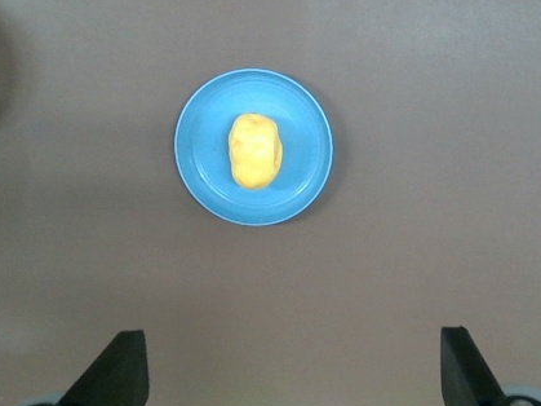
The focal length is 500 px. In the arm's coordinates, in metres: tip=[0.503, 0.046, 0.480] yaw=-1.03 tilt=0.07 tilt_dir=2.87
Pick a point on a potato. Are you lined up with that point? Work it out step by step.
Potato: pixel (256, 151)
Where the gripper would land: (334, 138)
Error right in the image: about -0.092 m
Error up in the image: about -0.007 m
Image right, in the arm's axes = (cos(yaw), sin(yaw)) = (cos(-1.03), sin(-1.03)) = (0.515, -0.857)
Image up, in the arm's axes = (-sin(yaw), cos(yaw)) = (0.857, 0.515)
Move = error right * image right + error up * image up = -0.092 * (0.515, -0.857) + (-0.007) * (0.857, 0.515) = (-0.053, 0.075) m
New position = tip + move = (0.503, 0.046) + (-0.053, 0.075) = (0.450, 0.121) m
Length of the move = sqrt((-0.053)^2 + 0.075^2) = 0.092 m
Lined up (within 0.02 m)? 0.092 >= 0.02, so no
